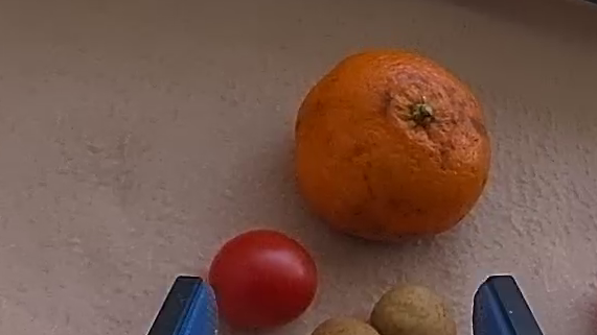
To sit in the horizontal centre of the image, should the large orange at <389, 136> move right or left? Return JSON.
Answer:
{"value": "left"}
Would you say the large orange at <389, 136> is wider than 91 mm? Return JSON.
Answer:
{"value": false}
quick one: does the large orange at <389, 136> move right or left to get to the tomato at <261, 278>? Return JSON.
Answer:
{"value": "left"}
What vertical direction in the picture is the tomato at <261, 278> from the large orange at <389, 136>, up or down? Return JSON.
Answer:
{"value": "down"}
